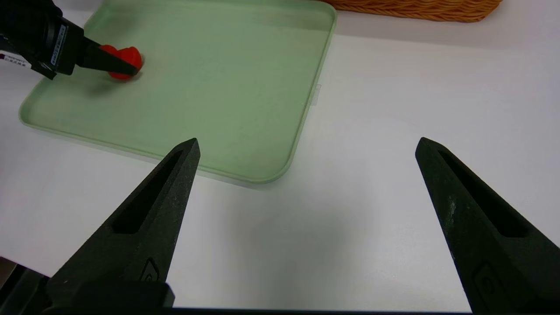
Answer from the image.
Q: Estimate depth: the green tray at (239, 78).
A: 0.353 m
